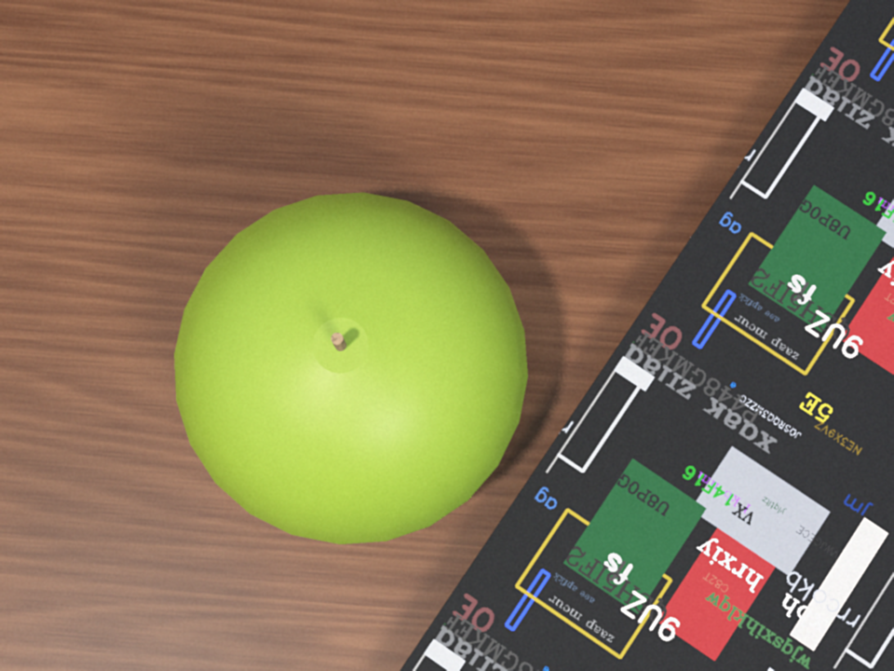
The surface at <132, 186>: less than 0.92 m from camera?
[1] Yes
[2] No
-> 1
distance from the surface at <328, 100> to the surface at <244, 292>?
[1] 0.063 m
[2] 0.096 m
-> 2
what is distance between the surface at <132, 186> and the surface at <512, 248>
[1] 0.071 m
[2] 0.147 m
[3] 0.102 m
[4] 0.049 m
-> 3
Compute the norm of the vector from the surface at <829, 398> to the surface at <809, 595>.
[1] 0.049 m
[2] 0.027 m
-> 1
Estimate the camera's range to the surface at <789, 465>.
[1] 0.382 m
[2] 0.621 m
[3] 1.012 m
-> 1
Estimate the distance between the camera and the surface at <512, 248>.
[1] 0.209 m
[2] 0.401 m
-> 2
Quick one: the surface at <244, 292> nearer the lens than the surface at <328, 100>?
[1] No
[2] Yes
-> 2
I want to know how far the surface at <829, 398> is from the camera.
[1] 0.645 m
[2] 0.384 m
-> 2
